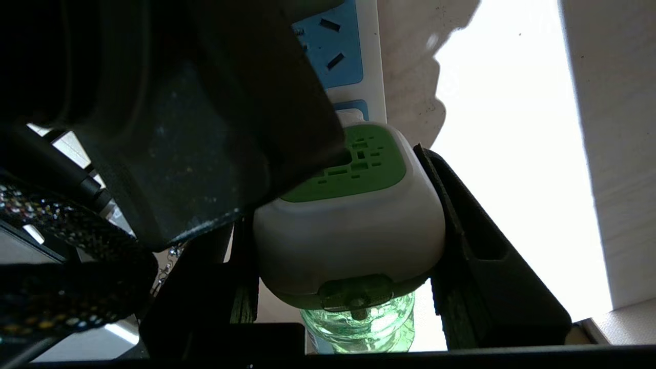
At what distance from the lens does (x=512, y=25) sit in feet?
0.56

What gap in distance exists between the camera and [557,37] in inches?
6.73

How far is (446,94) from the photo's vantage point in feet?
0.62

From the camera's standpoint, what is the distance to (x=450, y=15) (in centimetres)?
17.0

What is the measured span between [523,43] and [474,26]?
2.8cm

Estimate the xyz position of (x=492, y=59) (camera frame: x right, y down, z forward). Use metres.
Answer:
(0.091, -0.069, 0.179)

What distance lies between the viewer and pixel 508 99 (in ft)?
0.61

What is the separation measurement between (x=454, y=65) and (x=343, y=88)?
0.07 metres

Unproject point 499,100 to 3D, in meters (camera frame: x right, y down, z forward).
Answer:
(0.099, -0.049, 0.187)

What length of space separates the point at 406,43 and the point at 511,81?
0.208 feet

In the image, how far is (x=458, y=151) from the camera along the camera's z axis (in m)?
0.20

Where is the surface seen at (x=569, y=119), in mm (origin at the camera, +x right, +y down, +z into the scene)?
(140, -38, 187)

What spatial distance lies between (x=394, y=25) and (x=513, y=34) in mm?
63

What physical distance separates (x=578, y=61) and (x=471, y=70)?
0.183ft

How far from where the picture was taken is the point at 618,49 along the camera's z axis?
0.17m

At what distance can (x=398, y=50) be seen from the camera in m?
0.18

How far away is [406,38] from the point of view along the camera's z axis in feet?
0.58

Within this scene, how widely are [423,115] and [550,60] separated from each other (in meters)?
0.07
